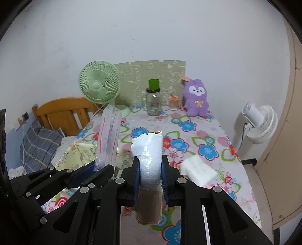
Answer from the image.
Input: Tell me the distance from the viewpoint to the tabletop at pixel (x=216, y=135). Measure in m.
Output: It's 0.447m away.
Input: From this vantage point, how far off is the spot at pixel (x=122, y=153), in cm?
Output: The spot at pixel (x=122, y=153) sits about 28.4cm away.
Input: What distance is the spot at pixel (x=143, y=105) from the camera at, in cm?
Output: It's roughly 74.8cm from the lens.
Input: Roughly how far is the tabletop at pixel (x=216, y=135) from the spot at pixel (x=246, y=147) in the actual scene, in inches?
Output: It's about 33.0in.
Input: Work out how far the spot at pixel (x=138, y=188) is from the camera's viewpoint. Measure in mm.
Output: Roughly 102mm from the viewpoint.
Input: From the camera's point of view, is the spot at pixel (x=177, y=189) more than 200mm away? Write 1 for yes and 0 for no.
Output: 0
